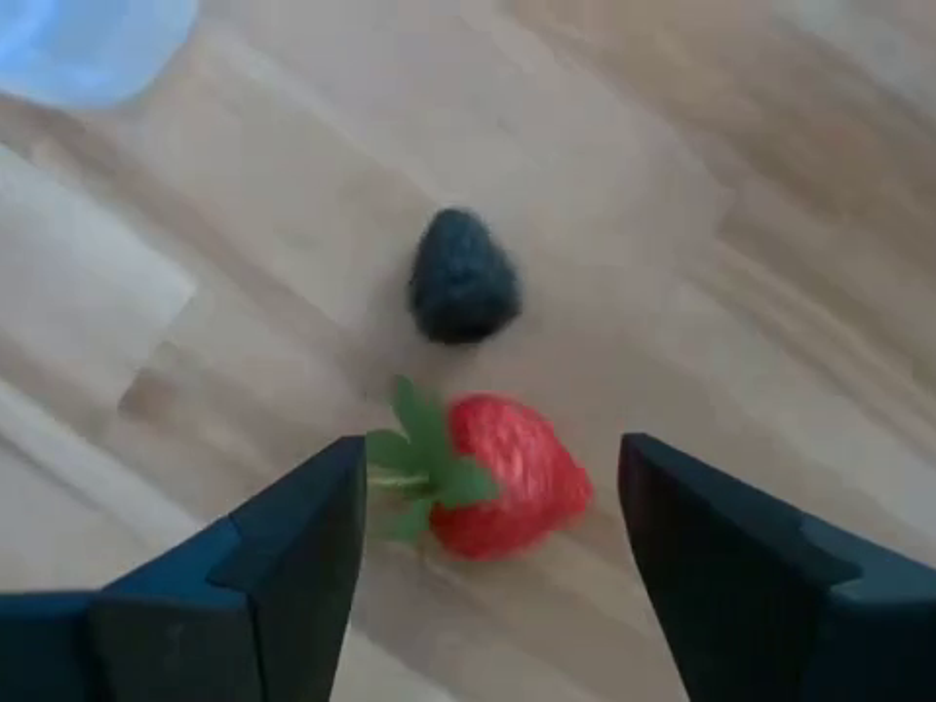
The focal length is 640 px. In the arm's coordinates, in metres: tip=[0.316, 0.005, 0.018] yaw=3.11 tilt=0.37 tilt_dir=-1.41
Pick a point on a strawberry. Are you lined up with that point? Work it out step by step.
Strawberry: pixel (482, 470)
Going straight down, the gripper lands at: (500, 446)
Gap right in the picture ≈ -0.003 m
Gap up in the picture ≈ -0.005 m
Picture right, in the arm's axes = (cos(yaw), sin(yaw)) = (cos(3.11), sin(3.11)) = (-1.000, 0.032)
Picture up, in the arm's axes = (-sin(yaw), cos(yaw)) = (-0.032, -1.000)
Move = gap right × picture right + gap up × picture up = -0.003 × (-1.000, 0.032) + (-0.005) × (-0.032, -1.000) = (0.003, 0.005) m
New position = tip + move = (0.316, 0.005) + (0.003, 0.005) = (0.319, 0.010) m
Length of the move = √(0.003² + 0.005²) = 0.006 m
Lined up (within 0.02 m)? 0.006 < 0.02, so yes
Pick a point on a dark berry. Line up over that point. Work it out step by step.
Dark berry: pixel (465, 283)
Going straight down, the gripper lands at: (500, 446)
Gap right in the picture ≈ -0.007 m
Gap up in the picture ≈ 0.032 m
Picture right, in the arm's axes = (cos(yaw), sin(yaw)) = (cos(3.11), sin(3.11)) = (-1.000, 0.032)
Picture up, in the arm's axes = (-sin(yaw), cos(yaw)) = (-0.032, -1.000)
Move = gap right × picture right + gap up × picture up = -0.007 × (-1.000, 0.032) + 0.032 × (-0.032, -1.000) = (0.006, -0.032) m
New position = tip + move = (0.316, 0.005) + (0.006, -0.032) = (0.322, -0.027) m
Length of the move = √(0.006² + (-0.032)²) = 0.033 m
Lined up before the move (within 0.02 m)? 0.033 ≥ 0.02, so no
